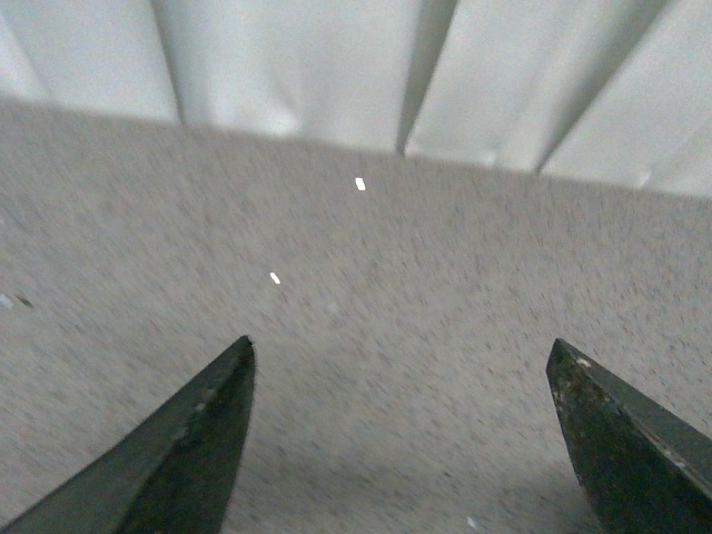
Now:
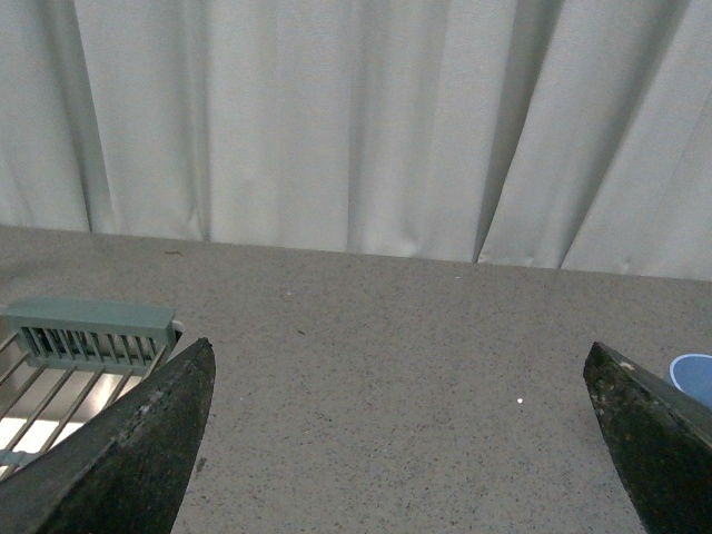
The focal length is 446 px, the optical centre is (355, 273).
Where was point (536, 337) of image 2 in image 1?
[466, 319]
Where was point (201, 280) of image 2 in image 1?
out of view
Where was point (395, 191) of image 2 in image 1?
[241, 6]
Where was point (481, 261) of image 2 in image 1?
[409, 152]
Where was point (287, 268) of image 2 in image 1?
[51, 151]
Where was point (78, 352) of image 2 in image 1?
out of view
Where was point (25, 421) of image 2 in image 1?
out of view
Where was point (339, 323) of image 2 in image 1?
[106, 281]
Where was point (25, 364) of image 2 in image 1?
out of view
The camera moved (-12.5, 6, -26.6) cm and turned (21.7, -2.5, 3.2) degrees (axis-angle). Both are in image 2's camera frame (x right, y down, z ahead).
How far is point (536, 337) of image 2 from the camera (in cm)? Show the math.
Match in image 1: (466, 319)
Lens distortion: small
With the camera's turn undone = (466, 319) rotated by (-21.7, 2.5, -3.2) degrees = (510, 500)
Shift in y = 500 − 337 = 163 px
Pixels from centre = 500 − 273 = 227 px
Depth = (focal length × move down − pixels from centre × move ahead) ÷ shift = (446 × 6 − 227 × (-26.6)) ÷ 163 = (2676 − (-6038.2)) ÷ 163 = 8714.2 ÷ 163 = 53.5 cm
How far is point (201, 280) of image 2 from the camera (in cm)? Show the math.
Match in image 1: out of view, so can't triangulate
Depth by eye ≈ 58.9 cm
